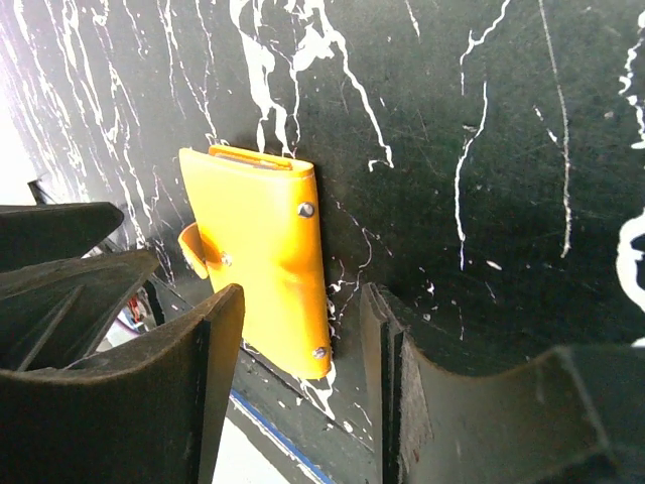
From the viewpoint of this photo, the spot at pixel (58, 216) is 20.9 cm away.
The spot at pixel (182, 142) lies at roughly 21.9 cm from the camera.
In the real scene, the spot at pixel (507, 30) and the spot at pixel (396, 345) are separated by 7.6 cm, point to point.
